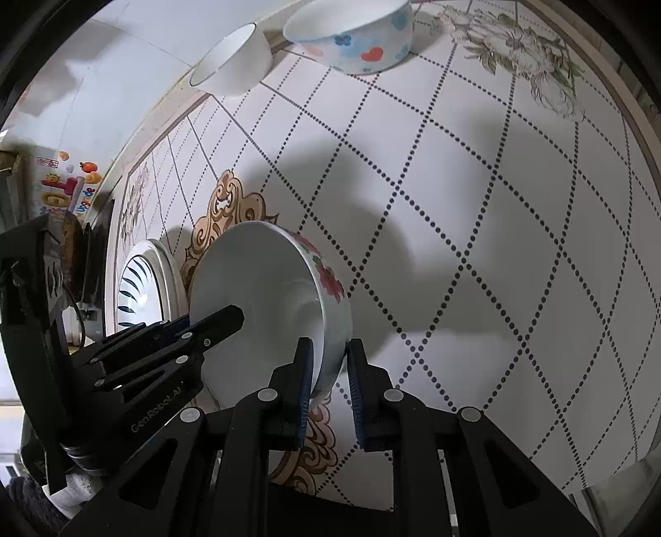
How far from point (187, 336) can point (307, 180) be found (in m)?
0.141

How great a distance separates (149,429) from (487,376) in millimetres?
175

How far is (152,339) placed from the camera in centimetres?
14.0

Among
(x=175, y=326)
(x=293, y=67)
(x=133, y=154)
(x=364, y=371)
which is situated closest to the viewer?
(x=364, y=371)

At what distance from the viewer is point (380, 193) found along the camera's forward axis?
0.162 meters

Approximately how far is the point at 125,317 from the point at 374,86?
40.8 centimetres

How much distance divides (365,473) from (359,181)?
21.4 centimetres

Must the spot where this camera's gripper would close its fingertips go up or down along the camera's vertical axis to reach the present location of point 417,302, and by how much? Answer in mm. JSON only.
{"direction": "up", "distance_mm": 23}

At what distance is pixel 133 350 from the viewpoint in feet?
0.424

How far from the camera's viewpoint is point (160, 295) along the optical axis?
202 mm

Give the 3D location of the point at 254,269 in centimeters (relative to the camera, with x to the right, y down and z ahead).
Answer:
(-4.8, -0.7, 15.9)

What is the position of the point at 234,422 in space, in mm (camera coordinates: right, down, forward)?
(-28, 41, 63)

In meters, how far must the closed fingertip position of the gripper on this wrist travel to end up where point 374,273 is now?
0.059

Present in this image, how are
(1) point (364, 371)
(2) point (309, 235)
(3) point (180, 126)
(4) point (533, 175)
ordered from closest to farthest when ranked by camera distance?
(1) point (364, 371), (4) point (533, 175), (2) point (309, 235), (3) point (180, 126)

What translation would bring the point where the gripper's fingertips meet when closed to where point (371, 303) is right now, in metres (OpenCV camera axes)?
(0.025, -0.022, 0.031)

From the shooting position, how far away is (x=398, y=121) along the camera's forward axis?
157mm

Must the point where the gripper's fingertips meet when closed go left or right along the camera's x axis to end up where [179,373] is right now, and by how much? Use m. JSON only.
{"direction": "left", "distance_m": 0.069}

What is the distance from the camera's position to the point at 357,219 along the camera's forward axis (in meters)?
0.168

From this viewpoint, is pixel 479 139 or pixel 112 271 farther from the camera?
pixel 112 271

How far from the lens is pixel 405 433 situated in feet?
0.191

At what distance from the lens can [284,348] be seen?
165mm

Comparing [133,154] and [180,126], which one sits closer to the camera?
[180,126]

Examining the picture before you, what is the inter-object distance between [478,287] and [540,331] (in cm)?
5.0

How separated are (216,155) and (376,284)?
0.237m

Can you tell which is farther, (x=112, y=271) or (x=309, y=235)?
(x=112, y=271)

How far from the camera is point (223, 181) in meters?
0.239

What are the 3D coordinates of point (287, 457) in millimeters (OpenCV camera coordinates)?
(-36, 152, 180)
